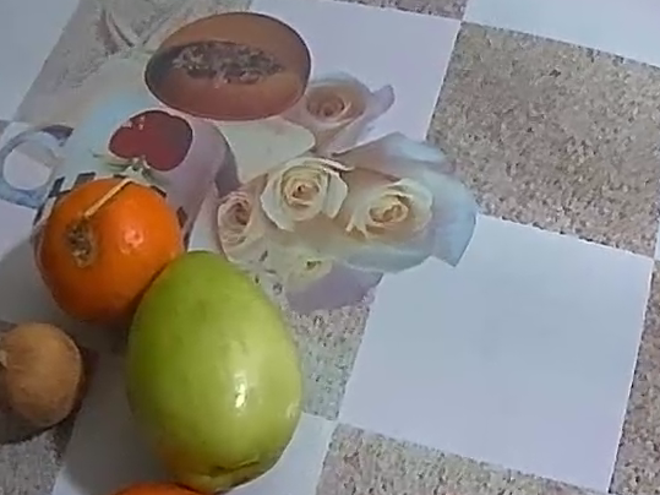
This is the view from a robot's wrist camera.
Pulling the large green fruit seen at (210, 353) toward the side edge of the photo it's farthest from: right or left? right
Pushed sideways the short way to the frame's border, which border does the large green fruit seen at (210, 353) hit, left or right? left
